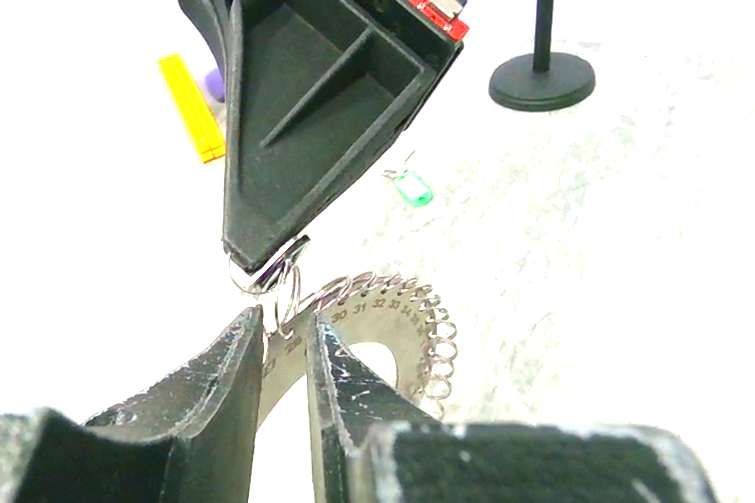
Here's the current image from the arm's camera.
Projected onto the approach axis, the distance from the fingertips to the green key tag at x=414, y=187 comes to 29.8 cm.
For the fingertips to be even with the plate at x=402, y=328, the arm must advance 3.6 cm.
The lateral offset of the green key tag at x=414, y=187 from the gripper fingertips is 10.7 cm to the right.
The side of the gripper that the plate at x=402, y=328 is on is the right.
